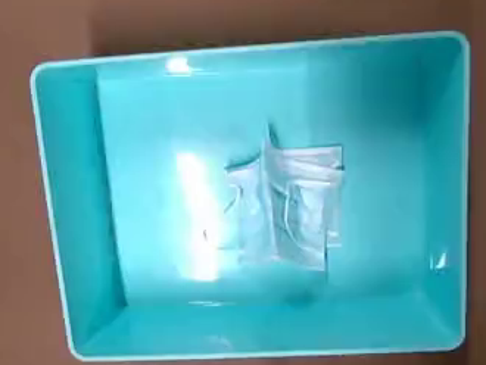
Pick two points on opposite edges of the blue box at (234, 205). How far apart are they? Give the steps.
Real span ≈ 32.3 cm
Edges: (50, 218), (468, 190)
Apparent span = sqrt((468 - 50)^2 + (218 - 190)^2) = 419 px
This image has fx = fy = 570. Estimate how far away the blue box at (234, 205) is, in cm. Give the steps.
Distance = focal length * real span / apparent span = 570 * 32.3 / 419 = 43.9 cm
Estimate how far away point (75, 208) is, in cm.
48.4
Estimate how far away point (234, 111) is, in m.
0.52
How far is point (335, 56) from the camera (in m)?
0.50
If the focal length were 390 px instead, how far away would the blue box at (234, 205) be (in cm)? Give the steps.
Distance = focal length * real span / apparent span = 390 * 32.3 / 419 = 30.1 cm
